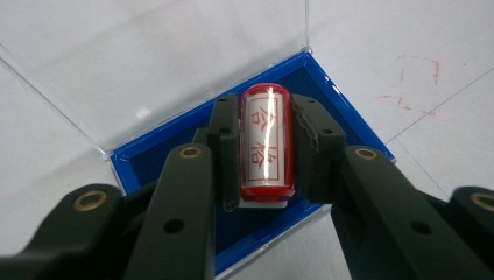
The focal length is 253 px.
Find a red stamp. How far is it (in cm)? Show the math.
Location: (266, 142)
Edges: (264, 83), (267, 203)
Size in pixels = √((267 − 264)² + (203 − 83)²) = 120 px
Physical size ≈ 5.0 cm
Distance = focal length × physical size ÷ size in pixels = 253 × 5.0 ÷ 120 = 10.5 cm
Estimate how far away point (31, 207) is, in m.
0.146
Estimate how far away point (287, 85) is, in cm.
15.3
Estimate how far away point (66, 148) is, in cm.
15.7
